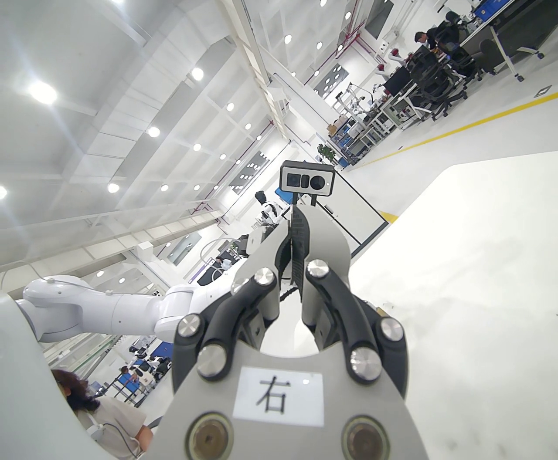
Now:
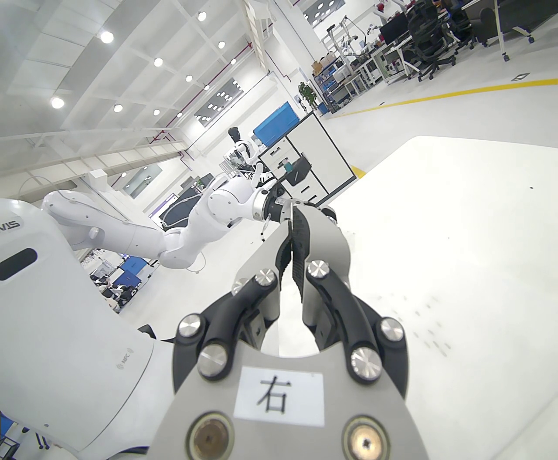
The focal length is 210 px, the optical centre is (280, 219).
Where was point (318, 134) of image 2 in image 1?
[341, 186]
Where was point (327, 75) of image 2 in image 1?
[342, 133]
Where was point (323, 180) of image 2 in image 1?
[353, 231]
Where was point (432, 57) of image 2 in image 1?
[442, 96]
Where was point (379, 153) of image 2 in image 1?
[411, 195]
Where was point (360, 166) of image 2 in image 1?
[390, 210]
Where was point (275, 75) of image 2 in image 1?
[296, 142]
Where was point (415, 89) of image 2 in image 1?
[432, 129]
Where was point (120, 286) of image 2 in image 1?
[157, 358]
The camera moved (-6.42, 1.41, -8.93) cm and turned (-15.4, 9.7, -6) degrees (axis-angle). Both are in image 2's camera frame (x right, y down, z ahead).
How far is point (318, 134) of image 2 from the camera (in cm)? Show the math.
In image 1: (341, 186)
Lens distortion: small
With the camera's turn undone = (341, 186) rotated by (15.4, -9.7, 6) degrees = (313, 132)
Disparity in x = 313 − 318 = -5 px, too small to triangulate
Estimated depth ≈ 202.1 cm
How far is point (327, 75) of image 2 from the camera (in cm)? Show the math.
In image 1: (342, 133)
Lens distortion: small
With the camera's turn undone = (342, 133) rotated by (15.4, -9.7, 6) degrees = (324, 69)
Disparity in y = 69 − 75 = -6 px, too small to triangulate
Estimated depth ≈ 514.9 cm
